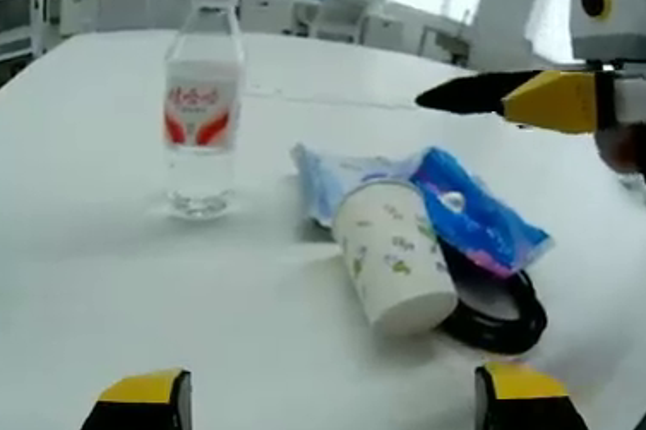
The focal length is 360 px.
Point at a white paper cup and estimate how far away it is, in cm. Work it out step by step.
Position in the image: (382, 232)
Edge pixels: (366, 184), (419, 331)
Apparent span = sqrt((419 - 366)^2 + (331 - 184)^2) = 156 px
True span ≈ 9.6 cm
Distance = focal length * true span / apparent span = 360 * 9.6 / 156 = 22.2 cm
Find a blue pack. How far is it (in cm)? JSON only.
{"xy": [475, 223], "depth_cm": 27.6}
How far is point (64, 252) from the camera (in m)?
0.21
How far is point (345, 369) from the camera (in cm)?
19.3
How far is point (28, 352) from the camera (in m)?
0.15
